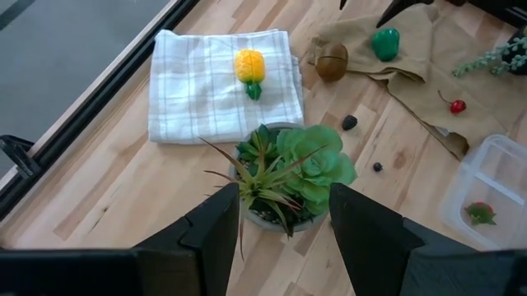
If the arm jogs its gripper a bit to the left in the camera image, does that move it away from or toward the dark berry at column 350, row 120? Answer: Away from.
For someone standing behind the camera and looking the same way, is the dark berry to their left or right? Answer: Right.
